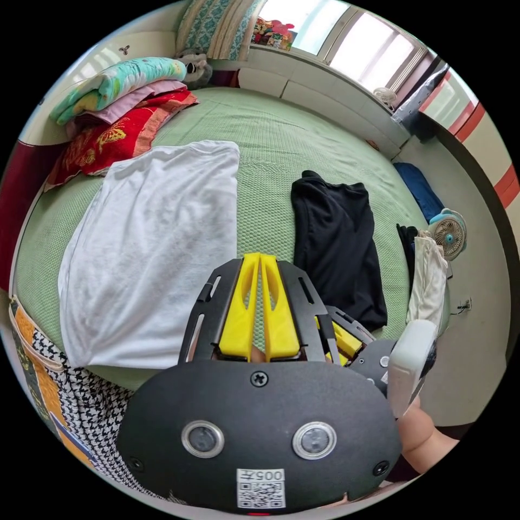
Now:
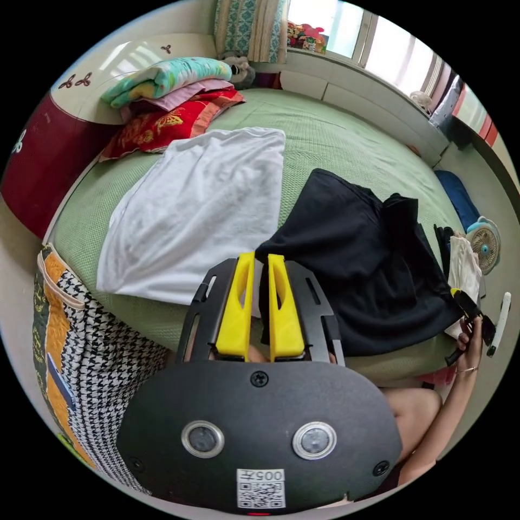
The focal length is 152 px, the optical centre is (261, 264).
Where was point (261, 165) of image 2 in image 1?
[211, 197]
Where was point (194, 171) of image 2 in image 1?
[133, 212]
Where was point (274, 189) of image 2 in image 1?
[229, 229]
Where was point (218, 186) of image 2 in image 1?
[163, 231]
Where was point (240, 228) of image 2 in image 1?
[195, 282]
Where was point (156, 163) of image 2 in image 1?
[94, 200]
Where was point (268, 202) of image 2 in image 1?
[223, 247]
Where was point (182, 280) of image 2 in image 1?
[148, 346]
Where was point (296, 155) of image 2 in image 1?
[252, 169]
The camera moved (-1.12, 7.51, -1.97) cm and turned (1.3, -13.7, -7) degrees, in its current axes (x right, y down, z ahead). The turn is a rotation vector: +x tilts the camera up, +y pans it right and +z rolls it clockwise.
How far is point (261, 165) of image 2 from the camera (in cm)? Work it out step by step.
Same point in image 1: (211, 197)
Lens distortion: too large to triangulate
Estimated depth ~ 23.4 cm
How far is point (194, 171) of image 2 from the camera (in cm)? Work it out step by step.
Same point in image 1: (133, 212)
Lens distortion: too large to triangulate
Estimated depth ~ 22.7 cm
